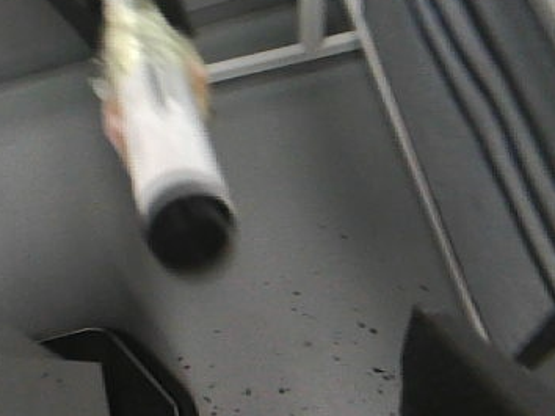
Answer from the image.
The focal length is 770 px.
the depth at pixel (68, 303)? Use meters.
Approx. 1.181 meters
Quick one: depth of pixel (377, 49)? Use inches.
Approx. 31.2 inches
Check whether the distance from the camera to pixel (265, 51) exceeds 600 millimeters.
Yes
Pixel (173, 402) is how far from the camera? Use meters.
Approx. 1.023 meters
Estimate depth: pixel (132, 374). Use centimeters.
Approx. 101.7 centimeters
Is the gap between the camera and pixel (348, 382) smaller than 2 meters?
Yes
